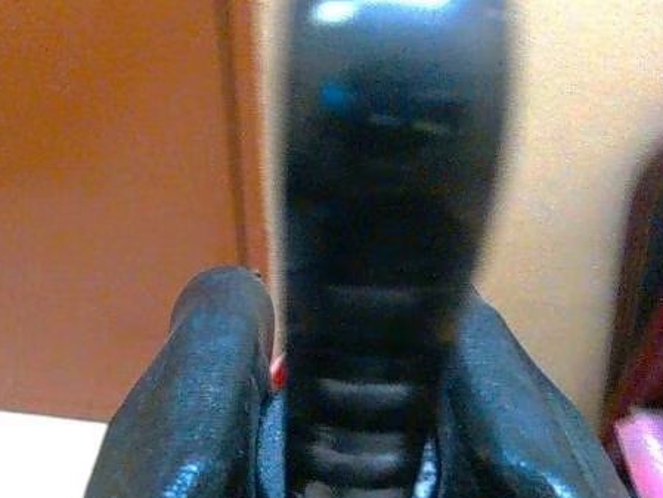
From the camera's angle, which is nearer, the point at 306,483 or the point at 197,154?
the point at 306,483

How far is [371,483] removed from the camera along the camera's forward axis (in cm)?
6.7

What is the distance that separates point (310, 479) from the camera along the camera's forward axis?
68 millimetres

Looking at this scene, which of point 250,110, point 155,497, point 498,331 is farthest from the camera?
point 250,110

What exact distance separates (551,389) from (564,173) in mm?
673

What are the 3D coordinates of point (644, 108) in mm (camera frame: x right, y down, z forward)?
(322, -145, 646)

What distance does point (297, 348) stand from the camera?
6.1cm

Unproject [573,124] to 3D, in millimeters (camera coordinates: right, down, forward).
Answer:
(257, -133, 662)

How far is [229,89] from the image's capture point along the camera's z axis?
692 millimetres

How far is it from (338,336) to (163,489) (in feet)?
0.07

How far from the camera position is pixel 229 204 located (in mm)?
780

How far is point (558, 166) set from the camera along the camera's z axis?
27.12 inches

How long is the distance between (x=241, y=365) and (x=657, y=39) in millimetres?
666

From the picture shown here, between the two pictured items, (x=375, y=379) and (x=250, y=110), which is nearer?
(x=375, y=379)

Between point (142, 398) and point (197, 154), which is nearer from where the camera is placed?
point (142, 398)

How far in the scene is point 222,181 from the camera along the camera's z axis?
0.76 m

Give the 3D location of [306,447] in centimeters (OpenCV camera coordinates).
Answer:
(-0.3, 2.2, 6.6)

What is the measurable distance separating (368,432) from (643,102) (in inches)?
26.78

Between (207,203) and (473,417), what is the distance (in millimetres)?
742

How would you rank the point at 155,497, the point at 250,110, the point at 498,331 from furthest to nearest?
the point at 250,110, the point at 498,331, the point at 155,497

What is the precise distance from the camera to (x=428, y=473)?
0.07 meters

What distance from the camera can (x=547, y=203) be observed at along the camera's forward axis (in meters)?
0.71

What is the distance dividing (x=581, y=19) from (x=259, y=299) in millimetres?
622
